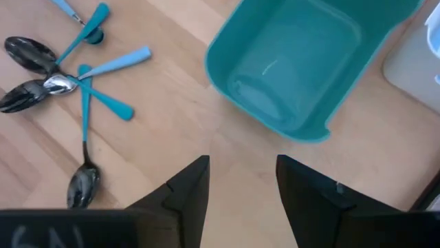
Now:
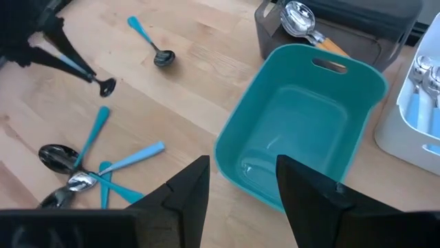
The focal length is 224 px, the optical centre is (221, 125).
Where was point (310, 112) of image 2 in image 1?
[320, 30]
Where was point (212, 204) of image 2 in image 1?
[199, 119]
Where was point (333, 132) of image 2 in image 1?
[339, 56]
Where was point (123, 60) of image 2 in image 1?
out of view
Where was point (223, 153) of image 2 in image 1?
[215, 64]
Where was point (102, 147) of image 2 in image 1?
[80, 47]
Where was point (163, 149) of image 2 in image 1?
[149, 56]
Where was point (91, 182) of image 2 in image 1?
[70, 86]
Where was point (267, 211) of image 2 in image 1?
[255, 130]
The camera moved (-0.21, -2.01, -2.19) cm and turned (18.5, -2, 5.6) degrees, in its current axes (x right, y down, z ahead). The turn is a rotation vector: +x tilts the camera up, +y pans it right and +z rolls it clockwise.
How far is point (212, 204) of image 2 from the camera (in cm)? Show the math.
Match in image 1: (199, 119)
Lens distortion: small
Corrected for the turn = (199, 119) rotated by (-18.5, 2, -5.6) degrees = (209, 195)
Shift in y = 195 - 204 = -9 px, too small to triangulate
Depth by eye ~ 30.5 cm
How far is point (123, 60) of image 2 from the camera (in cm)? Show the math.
Match in image 1: out of view, so can't triangulate
Depth by eye ~ 44.3 cm
